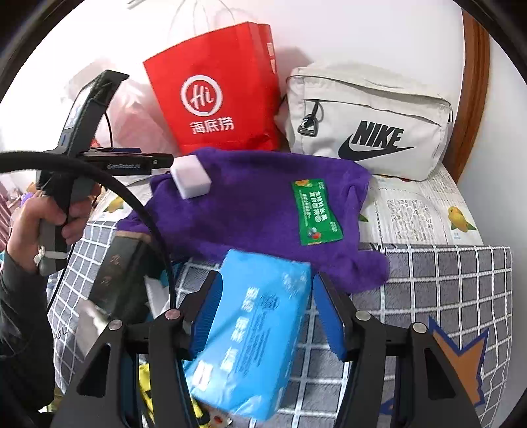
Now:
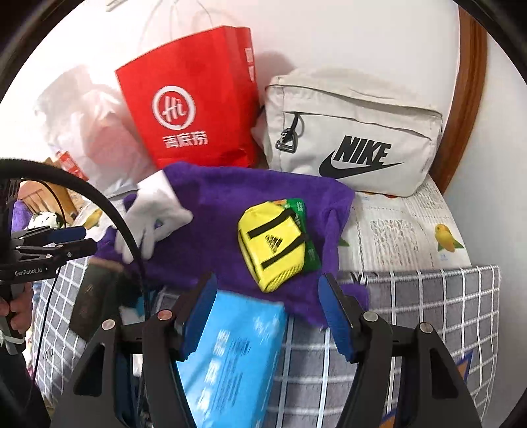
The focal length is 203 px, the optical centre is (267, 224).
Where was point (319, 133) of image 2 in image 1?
[338, 119]
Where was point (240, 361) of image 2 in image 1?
[268, 317]
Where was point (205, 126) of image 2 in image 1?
[231, 113]
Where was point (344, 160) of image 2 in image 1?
[361, 143]
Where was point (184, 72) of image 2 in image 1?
[212, 63]
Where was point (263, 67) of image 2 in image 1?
[284, 60]
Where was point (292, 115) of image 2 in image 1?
[312, 103]
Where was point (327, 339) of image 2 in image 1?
hidden
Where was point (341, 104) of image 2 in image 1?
[356, 92]
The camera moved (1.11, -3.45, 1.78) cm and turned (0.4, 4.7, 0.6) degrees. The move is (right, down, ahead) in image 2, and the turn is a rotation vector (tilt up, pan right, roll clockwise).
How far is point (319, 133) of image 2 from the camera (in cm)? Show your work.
Match in image 1: (338, 119)
Lens distortion: too large to triangulate
Depth ~ 27.5 cm
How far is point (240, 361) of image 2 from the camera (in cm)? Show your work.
Match in image 1: (268, 317)
Lens distortion: too large to triangulate
Depth ~ 13.9 cm
